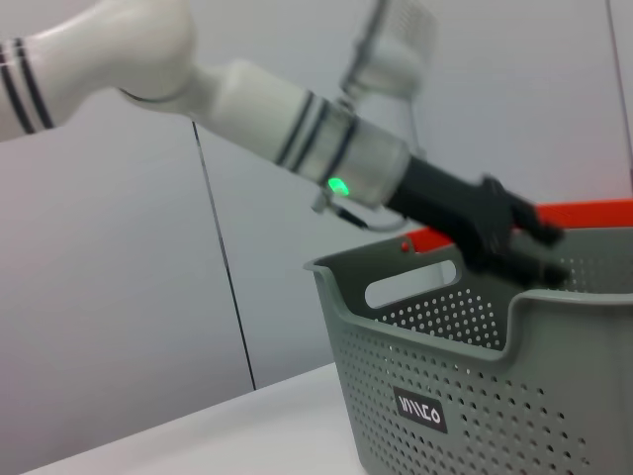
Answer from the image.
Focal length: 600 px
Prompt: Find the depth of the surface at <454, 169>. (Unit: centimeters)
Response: ~84.6 cm

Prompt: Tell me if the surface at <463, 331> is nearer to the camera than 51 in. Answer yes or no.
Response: yes

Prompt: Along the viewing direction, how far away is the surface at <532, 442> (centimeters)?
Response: ~30.7 cm

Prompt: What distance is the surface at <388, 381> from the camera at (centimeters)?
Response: ~41.9 cm

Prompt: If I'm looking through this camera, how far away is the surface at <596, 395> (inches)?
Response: ~10.5 in

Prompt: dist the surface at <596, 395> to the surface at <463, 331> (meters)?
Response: ~0.356 m

